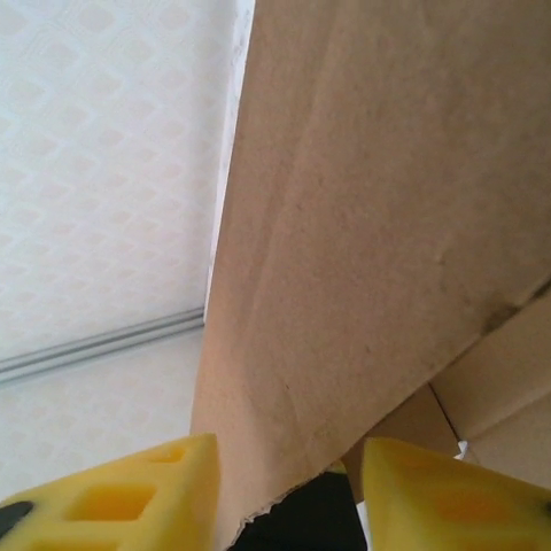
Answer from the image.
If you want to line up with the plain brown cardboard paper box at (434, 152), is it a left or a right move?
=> Right.
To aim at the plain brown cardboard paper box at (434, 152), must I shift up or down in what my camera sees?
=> Up.
